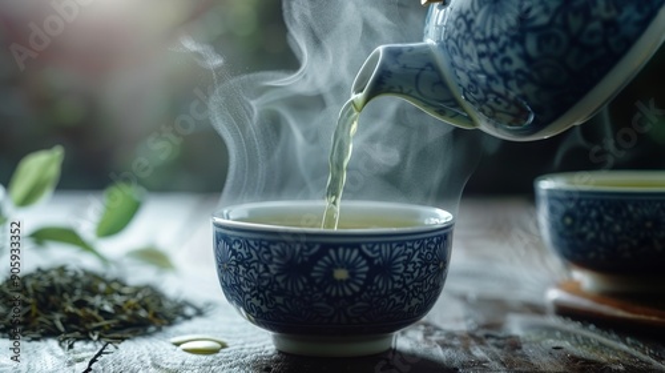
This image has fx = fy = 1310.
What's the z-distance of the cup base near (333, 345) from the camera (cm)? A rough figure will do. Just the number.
45
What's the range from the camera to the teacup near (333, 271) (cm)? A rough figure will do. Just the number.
43
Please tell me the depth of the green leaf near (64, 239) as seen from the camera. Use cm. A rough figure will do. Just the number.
57
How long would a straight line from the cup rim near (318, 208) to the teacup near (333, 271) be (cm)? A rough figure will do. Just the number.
7
